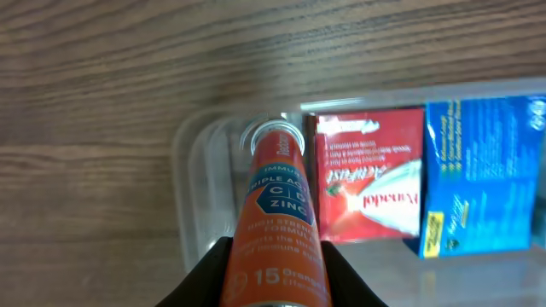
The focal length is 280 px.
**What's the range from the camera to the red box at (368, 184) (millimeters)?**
182 millimeters

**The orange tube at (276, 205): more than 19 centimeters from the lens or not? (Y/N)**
N

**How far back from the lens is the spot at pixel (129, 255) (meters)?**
0.224 meters

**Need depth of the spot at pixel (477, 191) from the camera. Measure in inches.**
7.2 inches

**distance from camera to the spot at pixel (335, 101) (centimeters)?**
20.2 centimeters

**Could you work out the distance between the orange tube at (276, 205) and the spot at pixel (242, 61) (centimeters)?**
13.3 centimeters

